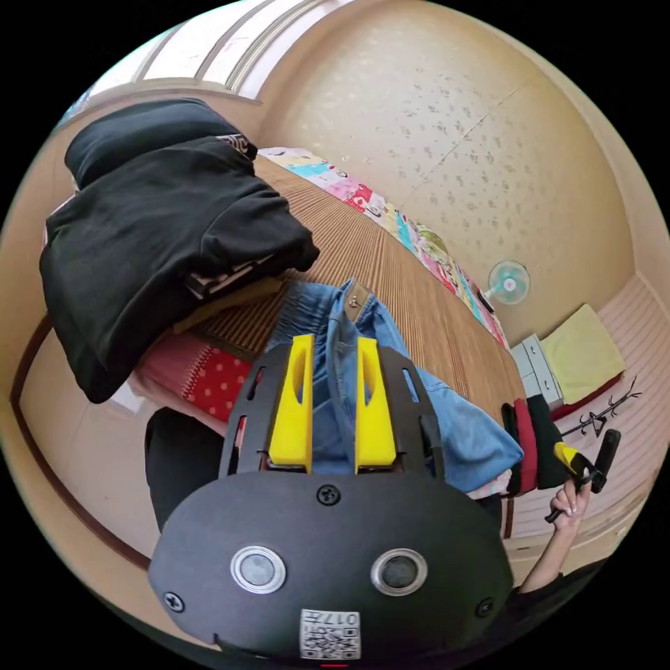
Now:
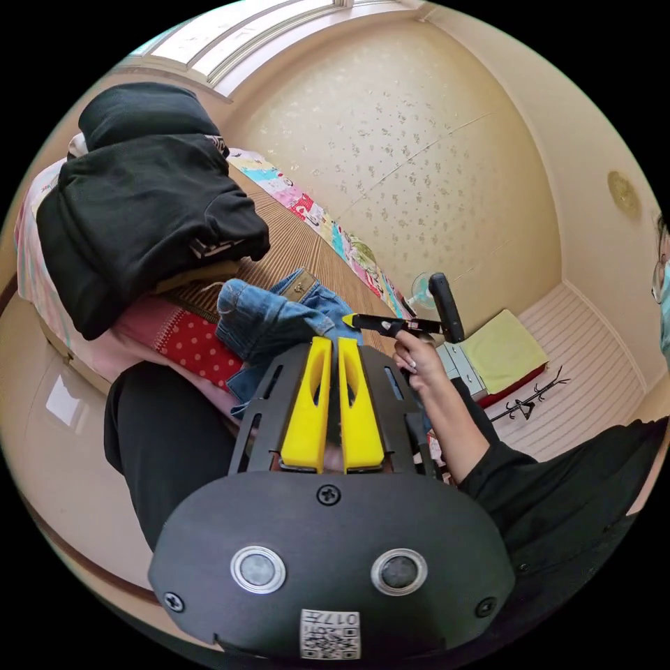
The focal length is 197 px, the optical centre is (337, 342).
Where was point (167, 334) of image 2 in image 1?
[193, 379]
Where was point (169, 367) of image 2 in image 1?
[194, 418]
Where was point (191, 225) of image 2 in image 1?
[179, 258]
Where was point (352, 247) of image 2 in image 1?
[420, 237]
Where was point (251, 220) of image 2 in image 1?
[283, 226]
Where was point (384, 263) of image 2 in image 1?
[457, 252]
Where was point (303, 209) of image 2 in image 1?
[361, 200]
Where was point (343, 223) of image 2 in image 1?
[408, 211]
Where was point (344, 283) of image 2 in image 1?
[414, 281]
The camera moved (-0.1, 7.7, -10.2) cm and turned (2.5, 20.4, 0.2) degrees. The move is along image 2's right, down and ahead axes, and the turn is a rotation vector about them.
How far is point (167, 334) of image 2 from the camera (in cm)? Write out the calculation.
In image 1: (193, 379)
Lens distortion: too large to triangulate
Depth by eye ≈ 25.3 cm
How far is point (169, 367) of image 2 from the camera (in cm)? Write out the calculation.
In image 1: (194, 418)
Lens distortion: too large to triangulate
Depth by eye ≈ 24.1 cm
